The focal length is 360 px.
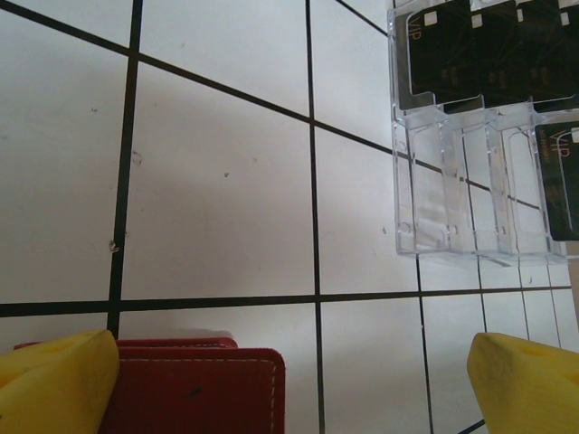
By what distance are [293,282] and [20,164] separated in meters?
0.12

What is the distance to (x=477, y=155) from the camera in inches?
14.01

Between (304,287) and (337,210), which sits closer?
(304,287)

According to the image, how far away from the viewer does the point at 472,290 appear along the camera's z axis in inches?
11.92

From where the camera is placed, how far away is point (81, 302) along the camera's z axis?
12.0cm

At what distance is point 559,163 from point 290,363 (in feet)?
0.76

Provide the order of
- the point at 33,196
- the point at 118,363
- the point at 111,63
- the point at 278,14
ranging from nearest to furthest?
the point at 118,363 < the point at 33,196 < the point at 111,63 < the point at 278,14

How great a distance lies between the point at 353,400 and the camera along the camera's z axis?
192 millimetres

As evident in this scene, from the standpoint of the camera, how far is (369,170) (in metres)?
0.23

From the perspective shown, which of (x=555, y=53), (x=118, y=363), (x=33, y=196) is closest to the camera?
(x=118, y=363)

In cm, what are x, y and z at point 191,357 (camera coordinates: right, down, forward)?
(-2.7, 3.9, 10.1)

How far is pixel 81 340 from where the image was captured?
0.272 feet

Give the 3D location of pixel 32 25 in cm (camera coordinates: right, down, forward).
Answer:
(-8.9, -6.7, 12.4)

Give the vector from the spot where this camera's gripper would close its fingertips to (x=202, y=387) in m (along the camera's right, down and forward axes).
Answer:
(-0.025, 0.012, 0.005)

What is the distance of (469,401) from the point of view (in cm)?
26.9

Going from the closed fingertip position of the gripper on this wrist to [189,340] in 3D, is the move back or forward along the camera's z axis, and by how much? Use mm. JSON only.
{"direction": "forward", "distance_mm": 47}

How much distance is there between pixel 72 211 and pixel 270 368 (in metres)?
0.09

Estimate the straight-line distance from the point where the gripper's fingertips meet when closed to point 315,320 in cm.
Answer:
9.4

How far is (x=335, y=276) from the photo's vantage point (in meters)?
0.20

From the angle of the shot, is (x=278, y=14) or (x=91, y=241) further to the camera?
(x=278, y=14)

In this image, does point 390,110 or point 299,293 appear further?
point 390,110

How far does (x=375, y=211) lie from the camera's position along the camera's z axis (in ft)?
0.76

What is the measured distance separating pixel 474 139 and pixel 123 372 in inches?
14.61

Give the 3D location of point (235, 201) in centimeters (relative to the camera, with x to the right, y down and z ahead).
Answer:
(-2.4, -0.8, 16.6)

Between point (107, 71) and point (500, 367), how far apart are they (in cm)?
16.0

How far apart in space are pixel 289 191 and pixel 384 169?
0.294 ft

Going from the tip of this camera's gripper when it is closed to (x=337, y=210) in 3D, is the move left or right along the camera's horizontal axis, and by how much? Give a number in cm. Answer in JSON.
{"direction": "right", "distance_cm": 2.8}
